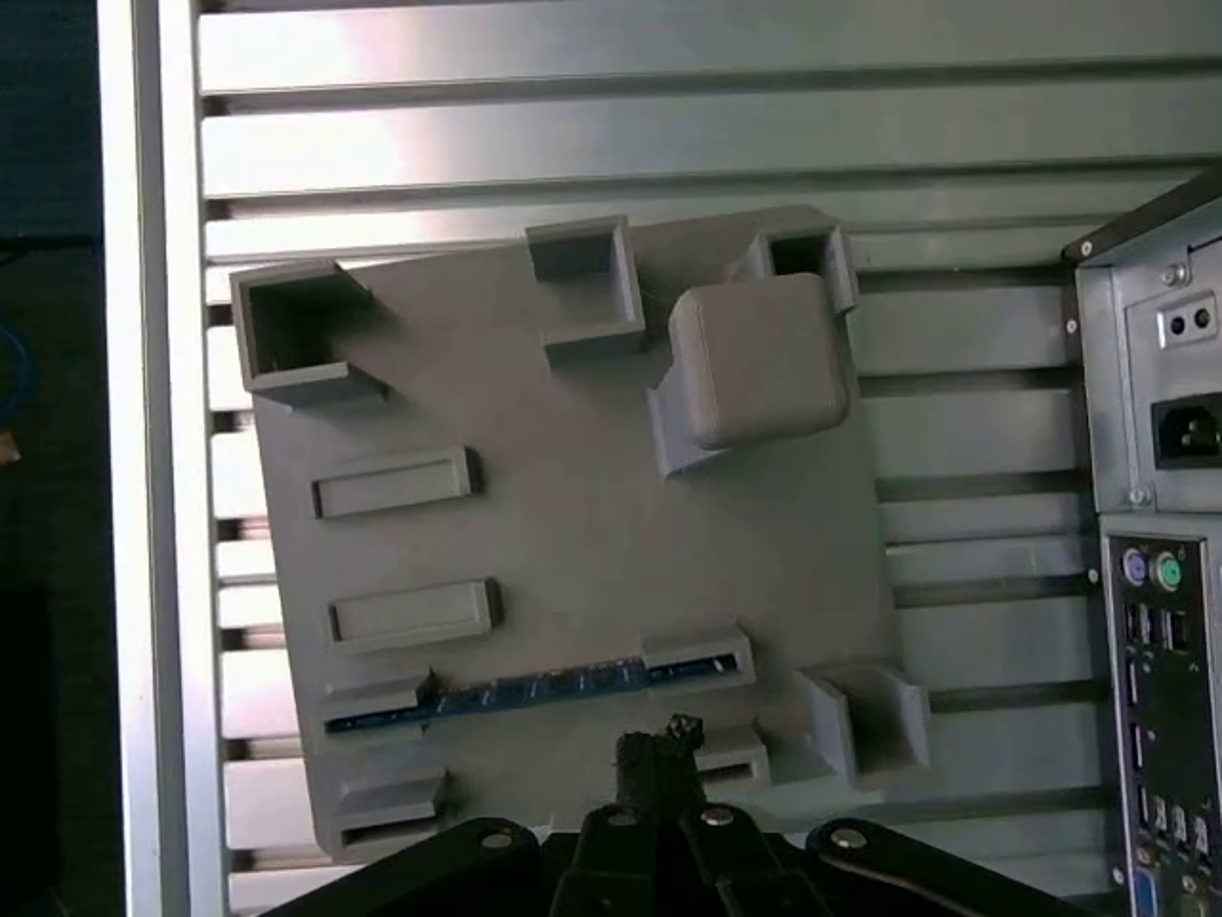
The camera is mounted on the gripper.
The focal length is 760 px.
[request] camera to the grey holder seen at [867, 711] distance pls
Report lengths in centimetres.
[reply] It's roughly 25.4 centimetres from the lens.
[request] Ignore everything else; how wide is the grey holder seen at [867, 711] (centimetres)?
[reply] I'd put it at 4.0 centimetres.
